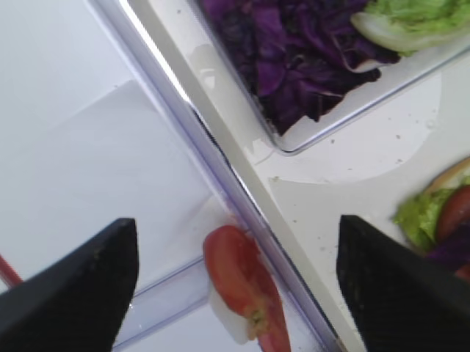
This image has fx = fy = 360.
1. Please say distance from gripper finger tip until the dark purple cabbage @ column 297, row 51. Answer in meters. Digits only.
0.125
